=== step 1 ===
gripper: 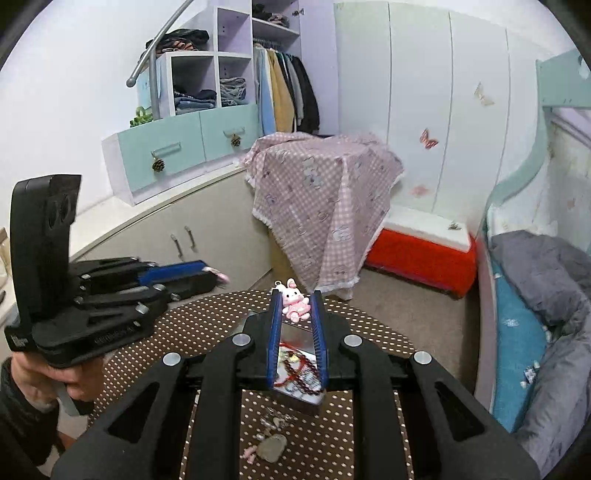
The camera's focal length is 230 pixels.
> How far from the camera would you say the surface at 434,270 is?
45.7 inches.
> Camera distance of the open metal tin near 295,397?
8.0 inches.
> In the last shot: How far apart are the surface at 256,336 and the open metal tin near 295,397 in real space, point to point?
7.0 inches.
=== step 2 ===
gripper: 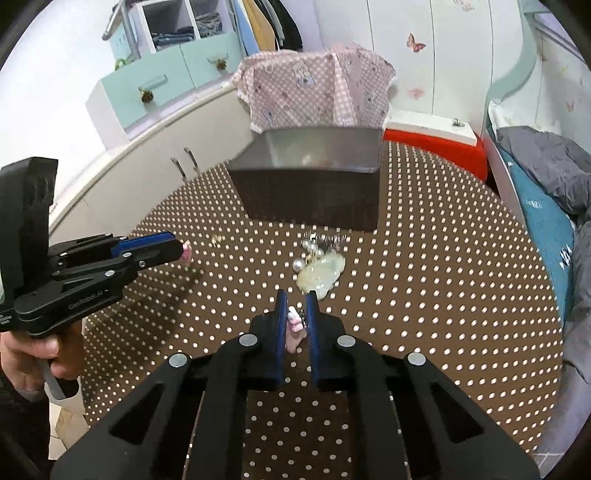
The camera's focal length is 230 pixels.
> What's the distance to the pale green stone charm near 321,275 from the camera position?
7.0 inches.
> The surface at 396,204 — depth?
8.8 inches.
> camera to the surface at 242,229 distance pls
9.6 inches.
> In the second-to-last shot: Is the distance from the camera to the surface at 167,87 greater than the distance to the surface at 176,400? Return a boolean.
True
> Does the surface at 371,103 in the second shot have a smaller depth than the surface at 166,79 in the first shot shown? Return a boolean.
False
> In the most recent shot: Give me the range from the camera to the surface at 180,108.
28.6 inches.
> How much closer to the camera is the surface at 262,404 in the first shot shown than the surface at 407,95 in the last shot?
34.5 inches.
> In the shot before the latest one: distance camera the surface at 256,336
3.2 inches.
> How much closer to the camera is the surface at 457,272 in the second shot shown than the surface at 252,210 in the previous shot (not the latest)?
37.7 inches.
